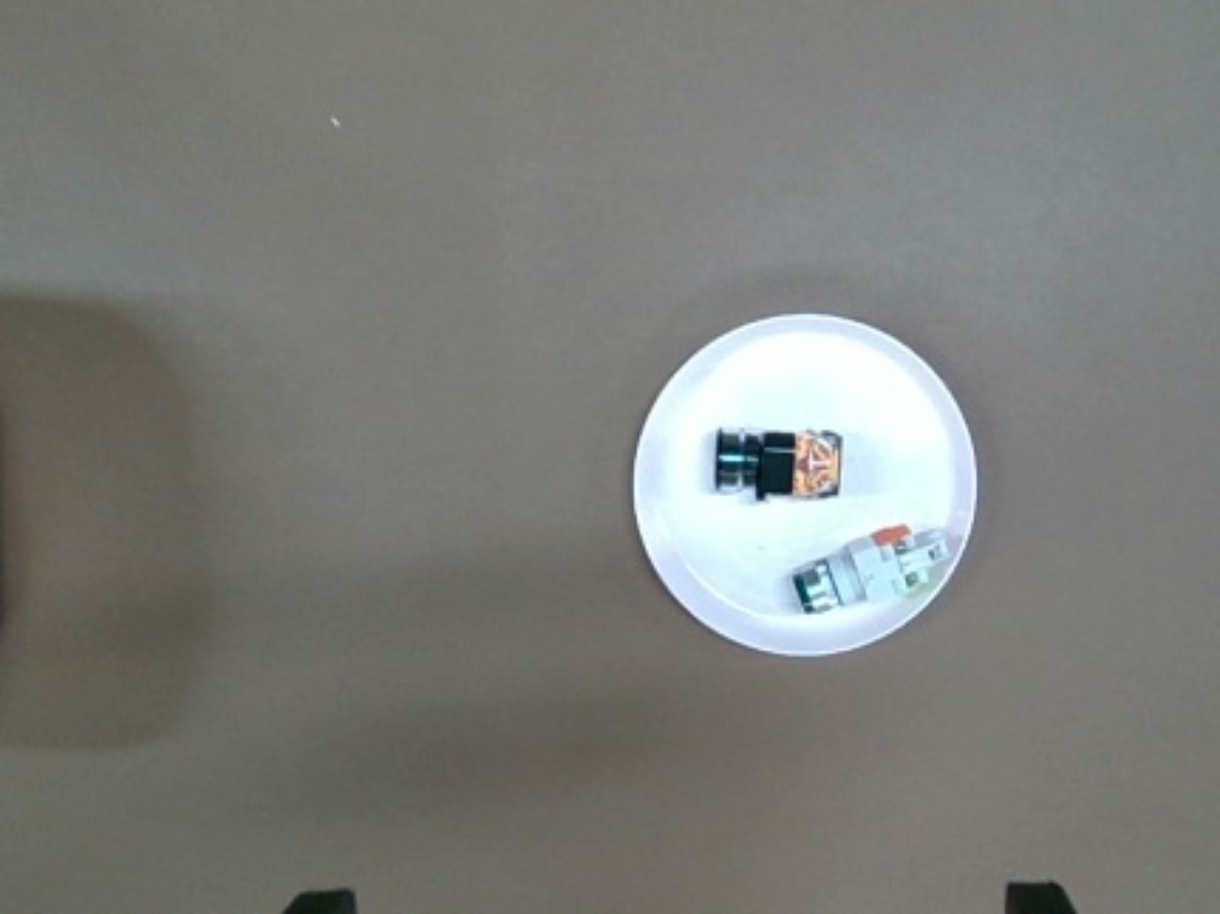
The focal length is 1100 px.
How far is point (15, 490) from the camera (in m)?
0.61
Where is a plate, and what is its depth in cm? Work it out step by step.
Location: (782, 374)
Edge pixels: (635, 485), (975, 485)
Size in pixels = 975 - 635 = 340 px
Actual size ≈ 18.5 cm
Distance from the camera = focal length · actual size / size in pixels = 1100 · 18.5 / 340 = 59.9 cm
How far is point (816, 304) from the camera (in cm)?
59.7
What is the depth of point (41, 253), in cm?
59.7
